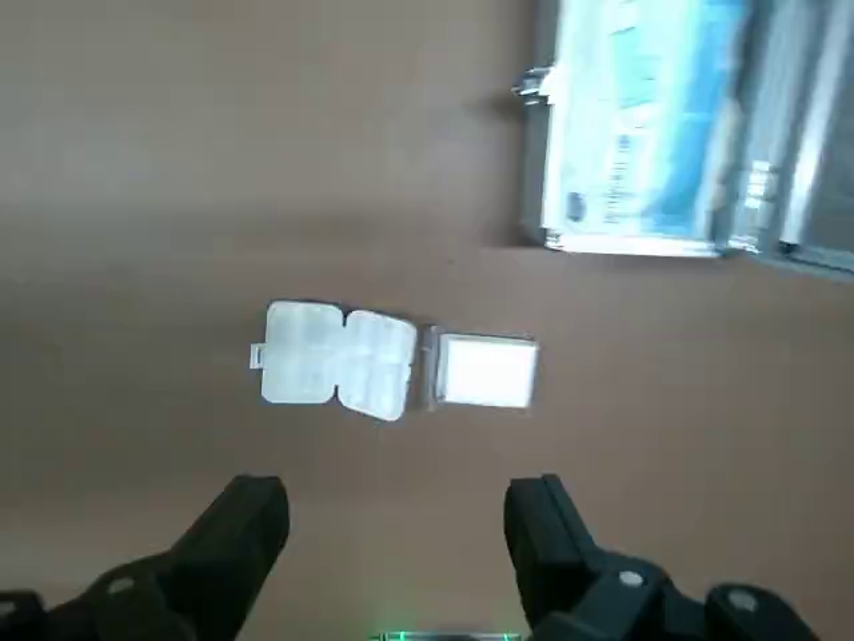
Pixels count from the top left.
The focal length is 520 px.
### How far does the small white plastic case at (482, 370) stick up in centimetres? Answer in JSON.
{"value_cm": 2.4}

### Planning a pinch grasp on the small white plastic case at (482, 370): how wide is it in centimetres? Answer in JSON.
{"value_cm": 7.3}

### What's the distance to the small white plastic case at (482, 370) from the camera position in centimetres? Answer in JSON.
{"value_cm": 53.2}

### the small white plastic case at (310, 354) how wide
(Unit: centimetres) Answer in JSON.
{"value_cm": 10.2}

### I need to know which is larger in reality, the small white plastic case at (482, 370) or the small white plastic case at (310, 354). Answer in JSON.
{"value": "small white plastic case at (310, 354)"}

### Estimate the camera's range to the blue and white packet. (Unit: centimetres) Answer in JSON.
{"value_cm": 39.5}

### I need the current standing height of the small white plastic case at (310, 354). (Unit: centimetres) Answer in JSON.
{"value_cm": 2.5}

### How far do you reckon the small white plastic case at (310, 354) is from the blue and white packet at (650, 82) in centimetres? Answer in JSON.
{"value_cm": 39.3}

